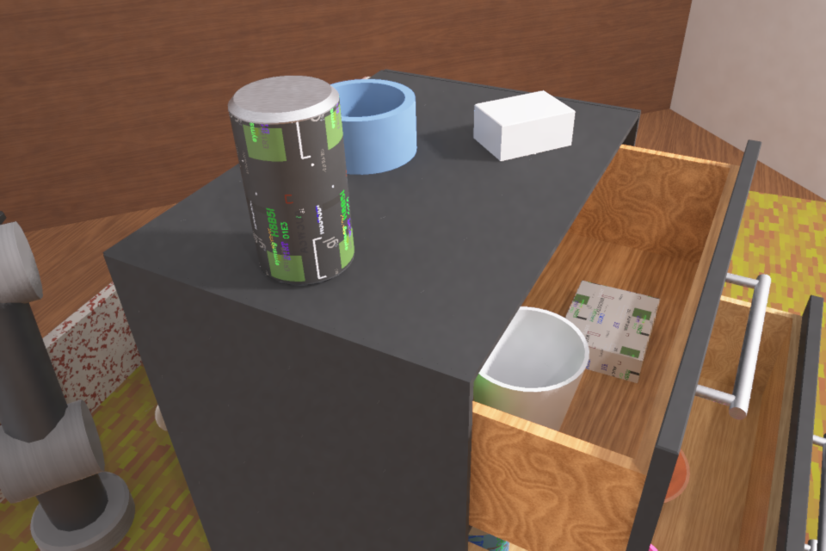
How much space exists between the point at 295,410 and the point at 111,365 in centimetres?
62.7

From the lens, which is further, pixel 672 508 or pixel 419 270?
pixel 672 508

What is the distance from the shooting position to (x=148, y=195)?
3023 millimetres

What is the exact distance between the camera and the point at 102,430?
949mm

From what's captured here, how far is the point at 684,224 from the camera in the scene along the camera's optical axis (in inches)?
27.15

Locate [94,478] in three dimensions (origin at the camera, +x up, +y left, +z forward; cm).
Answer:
(-23.3, 36.6, 78.2)

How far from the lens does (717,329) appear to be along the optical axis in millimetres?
738

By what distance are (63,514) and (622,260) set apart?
67.7cm

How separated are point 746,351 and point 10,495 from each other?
0.71 meters

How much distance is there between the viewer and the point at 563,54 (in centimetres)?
334.5

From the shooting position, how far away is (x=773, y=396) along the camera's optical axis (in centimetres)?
66.3

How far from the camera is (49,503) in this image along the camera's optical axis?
0.75 meters

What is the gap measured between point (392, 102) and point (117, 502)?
57.7 cm

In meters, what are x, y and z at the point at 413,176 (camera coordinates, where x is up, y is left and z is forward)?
(0.083, 0.000, 0.571)

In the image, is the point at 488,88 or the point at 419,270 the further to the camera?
the point at 488,88

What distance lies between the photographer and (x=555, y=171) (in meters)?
0.57

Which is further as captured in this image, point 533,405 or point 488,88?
point 488,88
